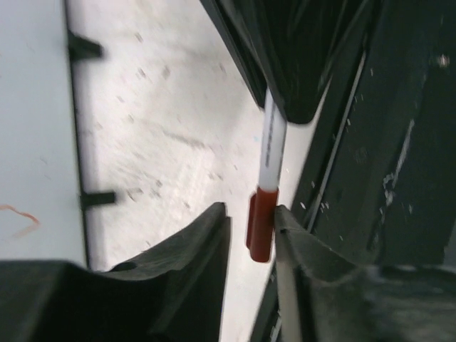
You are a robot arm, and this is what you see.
Straight-line range from the fingertips to the red cap at pixel (263, 201): 1.1 cm.
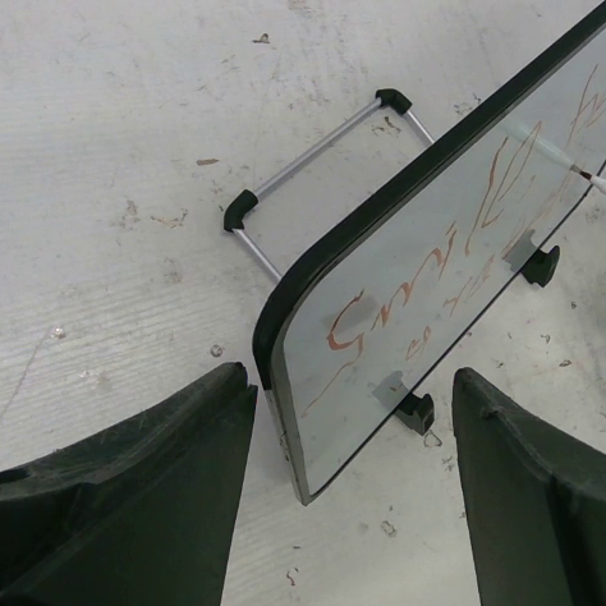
Straight-line range from the fingertips to the whiteboard at pixel (380, 297): 2.6 cm.
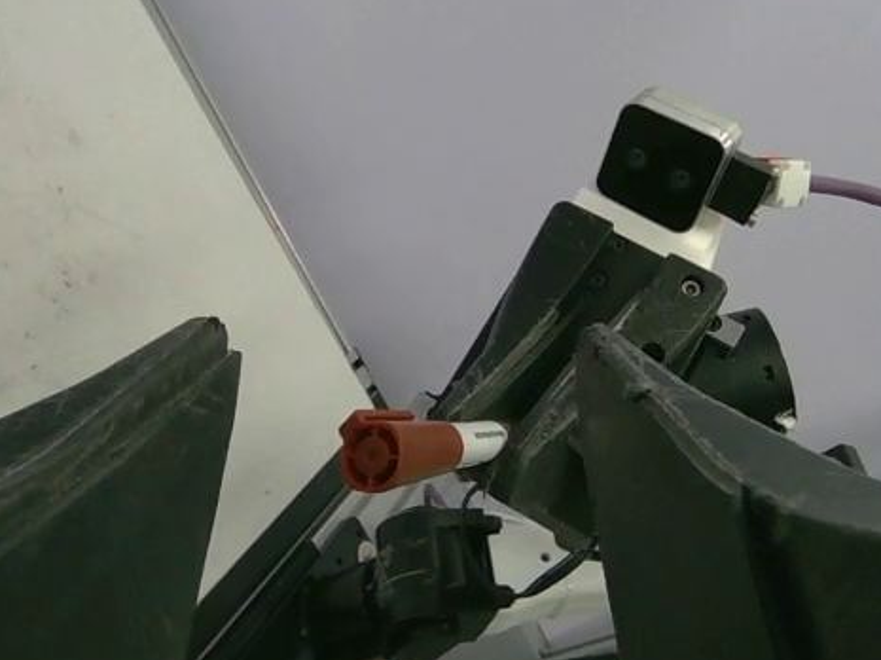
Straight-line range from the fingertips to the red cap at pixel (400, 450): 2.3 cm.
